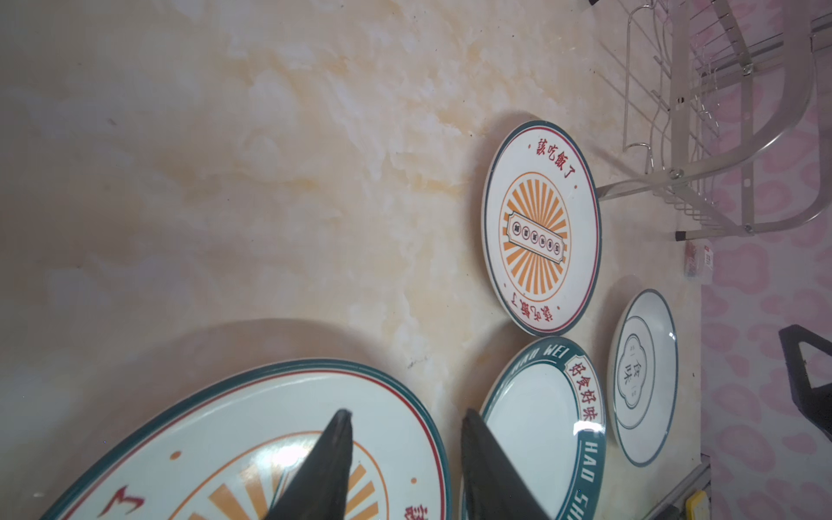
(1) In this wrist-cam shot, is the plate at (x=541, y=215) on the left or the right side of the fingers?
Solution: Right.
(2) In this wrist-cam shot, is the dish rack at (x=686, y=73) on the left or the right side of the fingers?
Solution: Right.
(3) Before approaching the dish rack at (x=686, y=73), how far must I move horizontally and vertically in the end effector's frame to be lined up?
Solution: Right by 26.2 cm, up by 11.2 cm.
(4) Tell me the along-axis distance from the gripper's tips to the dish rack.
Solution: 24.6 cm.
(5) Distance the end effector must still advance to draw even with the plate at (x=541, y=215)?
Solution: 20.0 cm.
